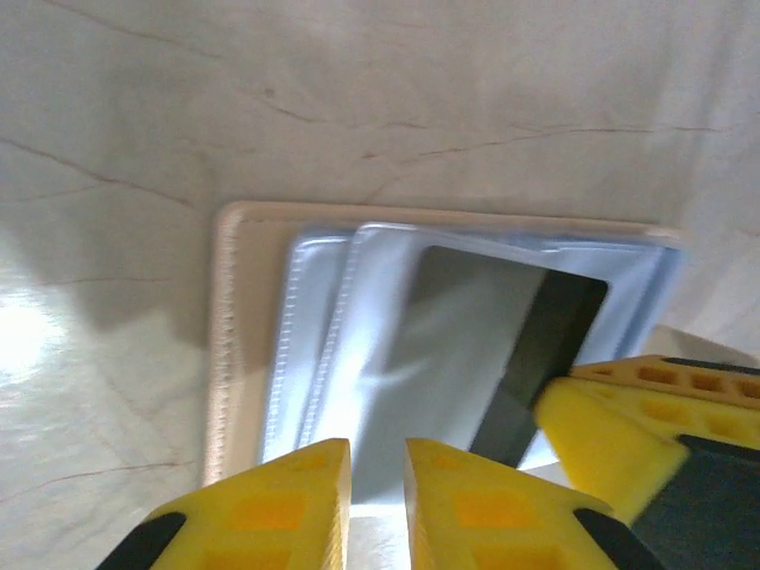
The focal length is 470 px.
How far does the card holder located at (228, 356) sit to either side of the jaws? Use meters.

Left by 0.035 meters

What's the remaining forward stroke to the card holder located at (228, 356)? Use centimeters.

2.3 centimeters

